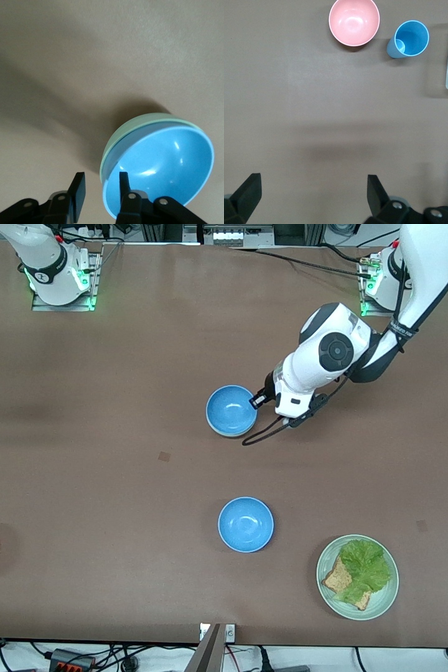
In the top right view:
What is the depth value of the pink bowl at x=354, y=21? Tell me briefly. Roughly 52.0cm from the viewpoint.
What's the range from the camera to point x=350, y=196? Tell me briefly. Approximately 59.3cm.
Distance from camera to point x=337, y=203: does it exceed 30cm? Yes.
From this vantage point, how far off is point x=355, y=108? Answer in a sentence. I'd estimate 56.0cm.
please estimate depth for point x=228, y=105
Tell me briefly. Around 54.6cm.
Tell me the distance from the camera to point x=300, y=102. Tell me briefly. About 55.2cm from the camera.
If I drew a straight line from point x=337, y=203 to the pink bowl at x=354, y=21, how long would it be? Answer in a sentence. It's about 57.0cm.
